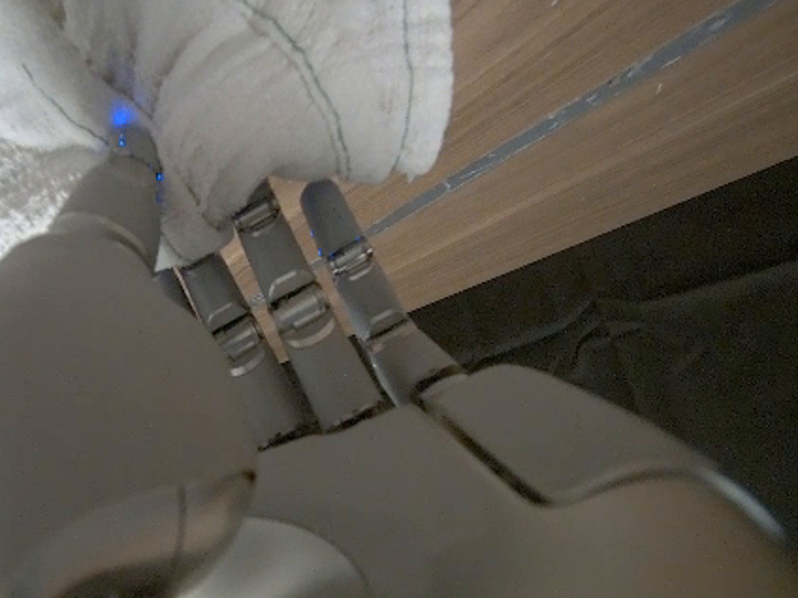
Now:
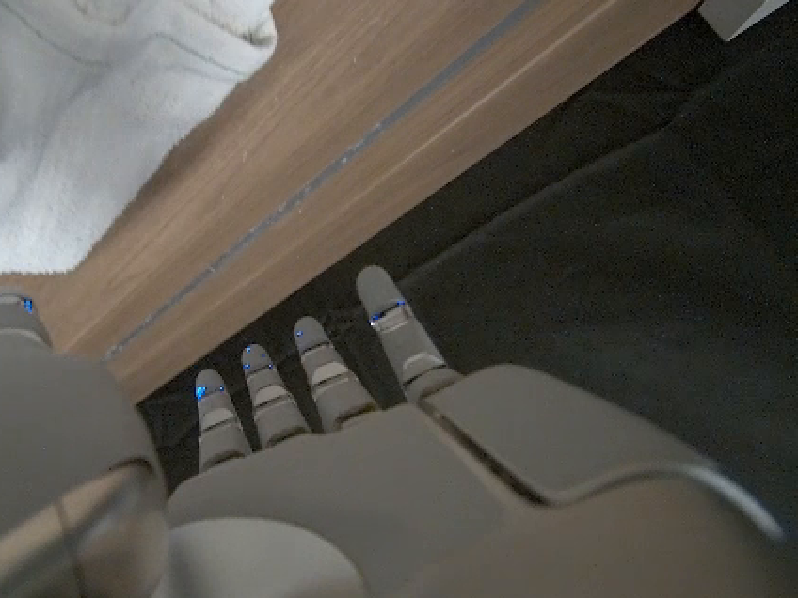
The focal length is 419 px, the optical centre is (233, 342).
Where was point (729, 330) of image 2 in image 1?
out of view
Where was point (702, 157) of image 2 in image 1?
out of view
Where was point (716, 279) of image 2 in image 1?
out of view
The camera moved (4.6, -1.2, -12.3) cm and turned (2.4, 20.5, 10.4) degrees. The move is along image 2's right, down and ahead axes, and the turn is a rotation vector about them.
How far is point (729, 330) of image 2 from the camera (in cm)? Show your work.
Match in image 1: out of view, so can't triangulate
Depth by eye ~ 40.8 cm
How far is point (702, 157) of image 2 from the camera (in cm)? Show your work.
Match in image 1: out of view, so can't triangulate
Depth by eye ~ 40.1 cm
